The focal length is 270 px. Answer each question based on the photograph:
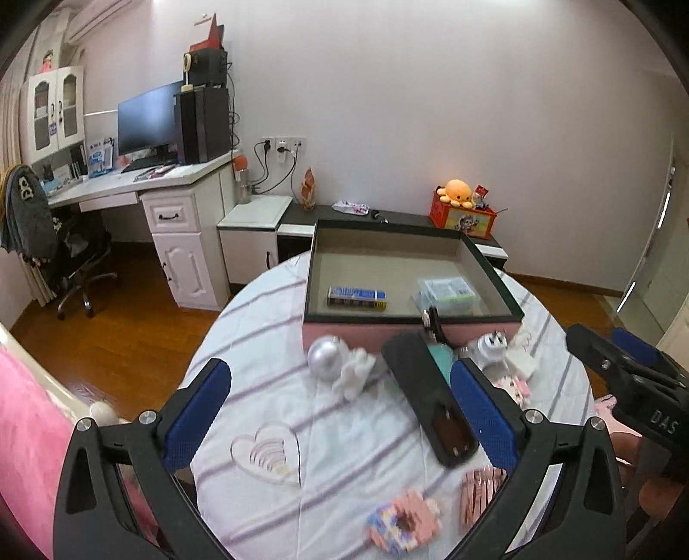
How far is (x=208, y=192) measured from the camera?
40.87 inches

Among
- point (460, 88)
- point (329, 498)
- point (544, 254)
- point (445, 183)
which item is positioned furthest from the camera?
point (544, 254)

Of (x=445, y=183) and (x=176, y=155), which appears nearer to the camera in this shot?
(x=176, y=155)

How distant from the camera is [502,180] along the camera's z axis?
4.294 ft

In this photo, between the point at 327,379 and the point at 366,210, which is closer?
the point at 327,379

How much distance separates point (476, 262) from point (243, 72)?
1.444m

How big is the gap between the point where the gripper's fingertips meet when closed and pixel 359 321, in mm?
150

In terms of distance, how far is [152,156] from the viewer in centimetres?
118.5

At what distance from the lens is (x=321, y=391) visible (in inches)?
10.26

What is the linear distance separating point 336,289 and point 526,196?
1.663 metres

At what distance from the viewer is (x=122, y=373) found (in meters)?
0.920

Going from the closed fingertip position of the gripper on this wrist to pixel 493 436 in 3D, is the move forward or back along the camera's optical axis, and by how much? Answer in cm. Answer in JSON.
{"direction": "back", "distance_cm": 6.4}

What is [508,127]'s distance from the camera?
43.24 inches

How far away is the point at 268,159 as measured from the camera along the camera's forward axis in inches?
52.15

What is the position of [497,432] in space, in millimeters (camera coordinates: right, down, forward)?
(52, 48, 65)

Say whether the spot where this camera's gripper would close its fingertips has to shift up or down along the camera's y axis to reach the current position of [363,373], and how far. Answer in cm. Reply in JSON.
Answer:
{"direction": "down", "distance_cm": 5.0}

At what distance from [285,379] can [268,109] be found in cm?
139.8

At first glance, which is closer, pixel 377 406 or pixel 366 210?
pixel 377 406

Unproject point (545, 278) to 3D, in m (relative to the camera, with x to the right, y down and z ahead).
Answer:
(1.709, -0.043, 1.693)

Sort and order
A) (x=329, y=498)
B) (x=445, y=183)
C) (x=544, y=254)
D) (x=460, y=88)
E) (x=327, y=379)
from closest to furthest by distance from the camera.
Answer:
(x=329, y=498)
(x=327, y=379)
(x=460, y=88)
(x=445, y=183)
(x=544, y=254)

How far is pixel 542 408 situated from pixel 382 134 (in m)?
1.375

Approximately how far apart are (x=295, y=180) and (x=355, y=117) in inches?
19.31

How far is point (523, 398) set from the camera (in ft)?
0.755

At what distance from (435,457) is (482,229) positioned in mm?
1376

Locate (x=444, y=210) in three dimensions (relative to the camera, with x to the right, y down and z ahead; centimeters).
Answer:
(54.7, -37.4, 125.1)

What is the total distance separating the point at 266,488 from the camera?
0.173m

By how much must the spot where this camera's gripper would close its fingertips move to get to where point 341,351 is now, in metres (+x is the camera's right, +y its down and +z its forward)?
(0.004, 0.033, 0.129)
